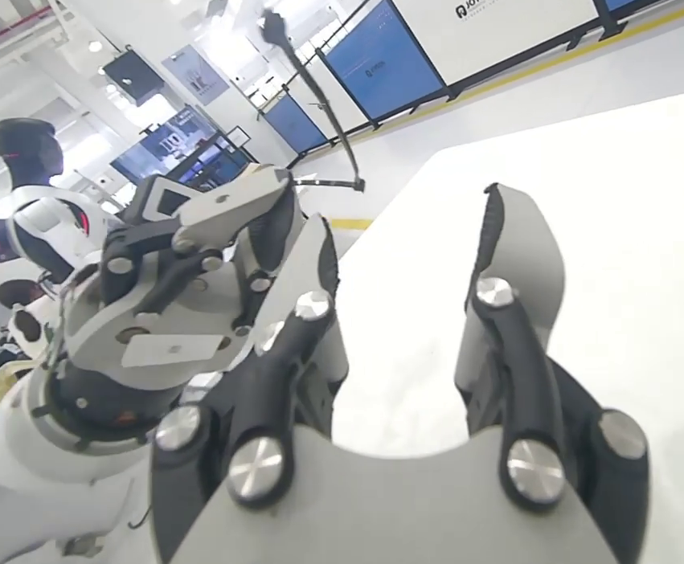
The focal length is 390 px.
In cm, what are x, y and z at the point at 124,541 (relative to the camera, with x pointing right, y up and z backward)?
(-94.3, -114.4, -206.1)

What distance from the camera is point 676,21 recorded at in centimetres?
129.9

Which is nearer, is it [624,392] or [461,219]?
[624,392]

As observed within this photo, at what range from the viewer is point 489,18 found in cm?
202.4

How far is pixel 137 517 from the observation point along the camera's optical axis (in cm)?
210.6

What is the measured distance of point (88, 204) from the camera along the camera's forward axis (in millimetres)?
1519

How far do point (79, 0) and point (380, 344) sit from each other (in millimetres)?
5807

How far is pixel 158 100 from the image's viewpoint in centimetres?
476.0

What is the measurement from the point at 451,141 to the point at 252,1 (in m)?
4.916

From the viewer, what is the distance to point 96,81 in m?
5.499

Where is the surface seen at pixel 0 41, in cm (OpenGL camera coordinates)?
(-440.3, 319.7, -510.4)

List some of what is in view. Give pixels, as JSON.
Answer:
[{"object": "zip tie", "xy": [308, 83]}]

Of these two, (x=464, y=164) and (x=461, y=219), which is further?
(x=464, y=164)

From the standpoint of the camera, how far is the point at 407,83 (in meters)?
2.922

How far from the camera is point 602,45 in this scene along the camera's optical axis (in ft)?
5.329

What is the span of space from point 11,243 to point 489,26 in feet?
8.885

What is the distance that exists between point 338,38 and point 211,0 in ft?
12.203
